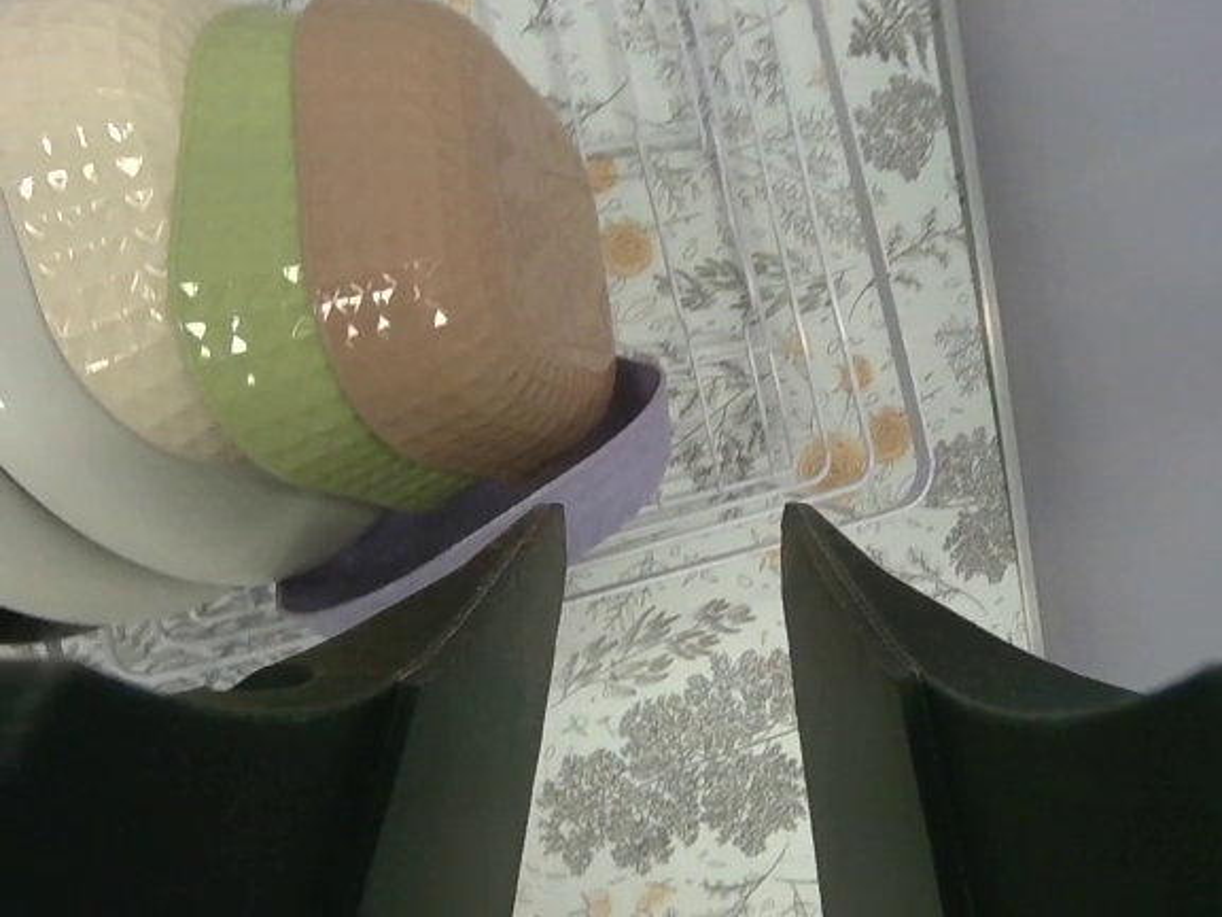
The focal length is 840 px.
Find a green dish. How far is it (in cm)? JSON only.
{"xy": [266, 376], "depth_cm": 19.7}
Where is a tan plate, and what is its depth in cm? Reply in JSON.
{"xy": [450, 221], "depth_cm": 20.6}
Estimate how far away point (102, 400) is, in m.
0.201
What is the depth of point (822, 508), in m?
0.448
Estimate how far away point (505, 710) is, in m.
0.102
